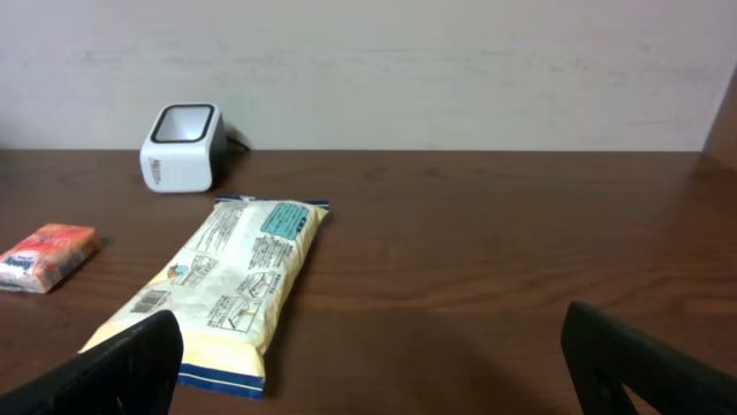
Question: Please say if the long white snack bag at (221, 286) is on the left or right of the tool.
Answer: left

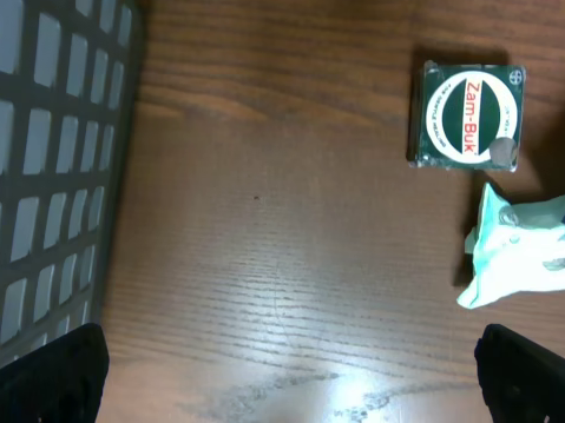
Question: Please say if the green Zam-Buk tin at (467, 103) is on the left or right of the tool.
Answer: right

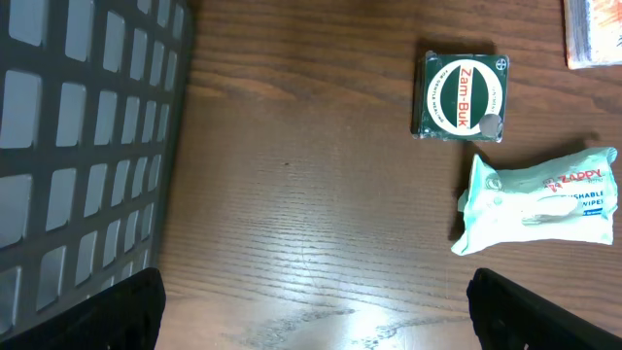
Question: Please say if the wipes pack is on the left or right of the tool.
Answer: right

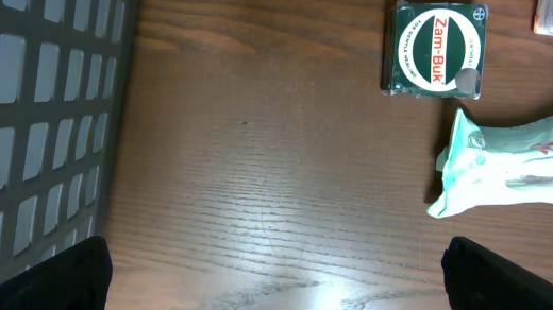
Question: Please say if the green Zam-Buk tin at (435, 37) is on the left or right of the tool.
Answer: right

